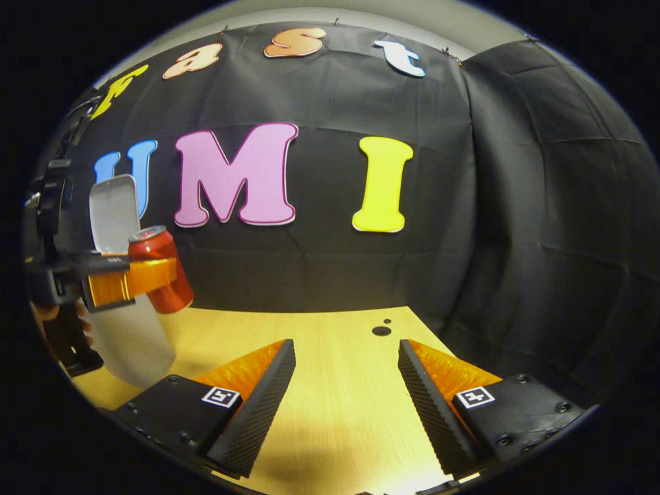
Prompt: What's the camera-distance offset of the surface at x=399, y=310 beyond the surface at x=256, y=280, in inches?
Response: How much farther the surface at x=399, y=310 is than the surface at x=256, y=280 from the camera: 4.0 inches.

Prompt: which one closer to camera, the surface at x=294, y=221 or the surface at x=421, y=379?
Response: In the depth comparison of the surface at x=294, y=221 and the surface at x=421, y=379, the closer one is the surface at x=421, y=379.

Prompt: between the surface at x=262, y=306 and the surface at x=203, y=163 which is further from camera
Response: Between the surface at x=262, y=306 and the surface at x=203, y=163, the one lying at greater depth is the surface at x=262, y=306.

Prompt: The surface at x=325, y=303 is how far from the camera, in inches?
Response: The distance between the lens and the surface at x=325, y=303 is 27.5 inches.

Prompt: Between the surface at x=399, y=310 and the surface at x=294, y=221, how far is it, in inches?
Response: The actual distance between the surface at x=294, y=221 and the surface at x=399, y=310 is close to 20.0 inches.

